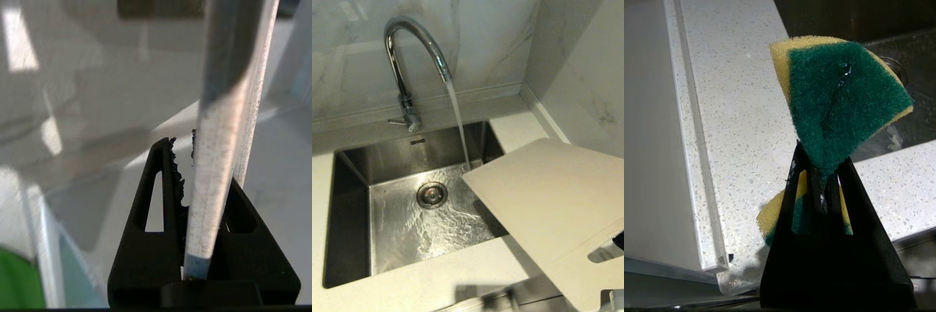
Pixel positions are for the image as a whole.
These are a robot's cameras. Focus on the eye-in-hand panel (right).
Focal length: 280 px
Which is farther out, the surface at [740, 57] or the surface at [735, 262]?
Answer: the surface at [740, 57]
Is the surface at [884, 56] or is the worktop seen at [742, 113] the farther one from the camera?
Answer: the surface at [884, 56]
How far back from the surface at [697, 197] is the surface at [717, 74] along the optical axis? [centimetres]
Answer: 11.4 centimetres
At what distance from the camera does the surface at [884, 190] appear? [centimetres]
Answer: 30.9 centimetres
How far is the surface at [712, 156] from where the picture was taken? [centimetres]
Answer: 34.9 centimetres
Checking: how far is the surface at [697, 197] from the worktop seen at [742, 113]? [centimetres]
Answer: 13.3 centimetres
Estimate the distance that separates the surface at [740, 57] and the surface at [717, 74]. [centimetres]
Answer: 4.5 centimetres
